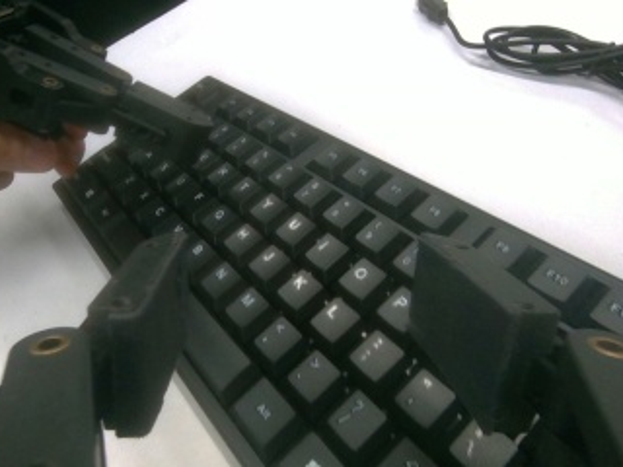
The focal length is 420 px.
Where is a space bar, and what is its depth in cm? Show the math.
Location: (220, 362)
Endpoints: (193, 364), (228, 336)
Size in pixels = √((228 - 193)² + (364 - 336)²) = 45 px
Actual size ≈ 1.6 cm
Depth = focal length × actual size / size in pixels = 420 × 1.6 / 45 = 14.9 cm
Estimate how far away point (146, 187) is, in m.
0.229
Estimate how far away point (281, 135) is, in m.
0.222
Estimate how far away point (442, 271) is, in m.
0.086
